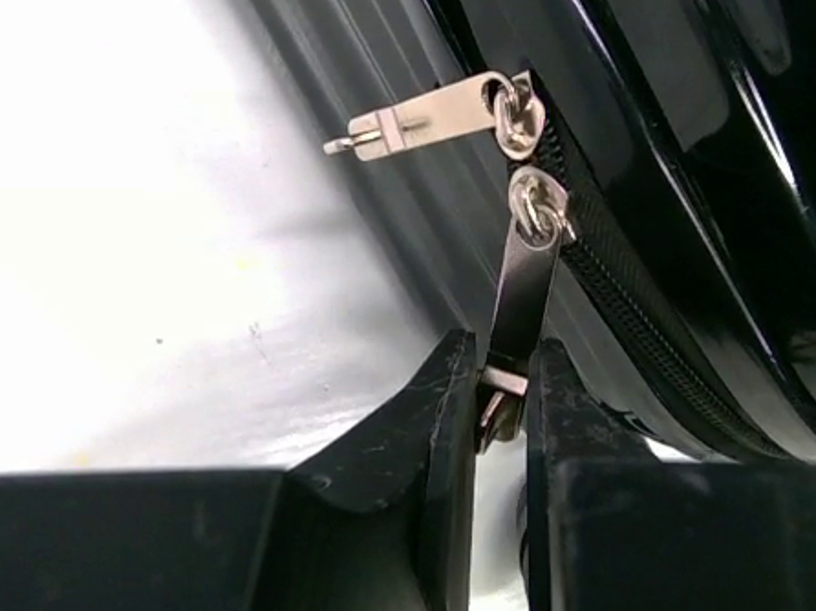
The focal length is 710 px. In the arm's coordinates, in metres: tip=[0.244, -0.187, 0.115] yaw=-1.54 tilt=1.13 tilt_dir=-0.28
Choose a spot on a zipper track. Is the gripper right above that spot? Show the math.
Zipper track: pixel (655, 332)
Spot straight below the gripper: (330, 334)
Offset right in the picture ≈ 0.038 m
Offset up in the picture ≈ -0.002 m
Picture right, in the arm's axes = (cos(yaw), sin(yaw)) = (cos(-1.54), sin(-1.54)) = (0.031, -1.000)
Picture up, in the arm's axes = (-sin(yaw), cos(yaw)) = (1.000, 0.031)
Move = offset right × picture right + offset up × picture up = 0.038 × (0.031, -1.000) + (-0.002) × (1.000, 0.031) = (-0.001, -0.038) m
New position = tip + move = (0.244, -0.187) + (-0.001, -0.038) = (0.243, -0.225) m
Length of the move = √((-0.001)² + (-0.038)²) = 0.038 m
Lined up (within 0.02 m)? 0.038 ≥ 0.02, so no
